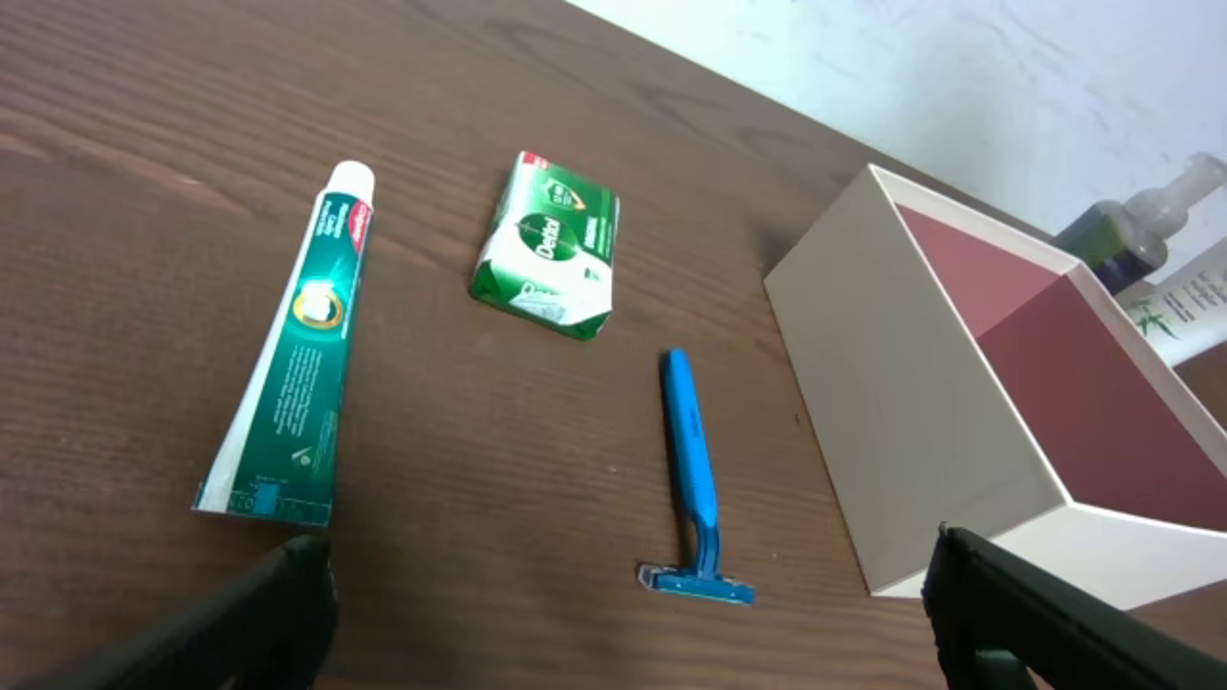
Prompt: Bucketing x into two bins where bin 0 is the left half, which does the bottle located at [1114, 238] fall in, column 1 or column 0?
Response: column 1

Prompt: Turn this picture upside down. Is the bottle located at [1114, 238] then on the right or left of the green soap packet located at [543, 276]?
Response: left

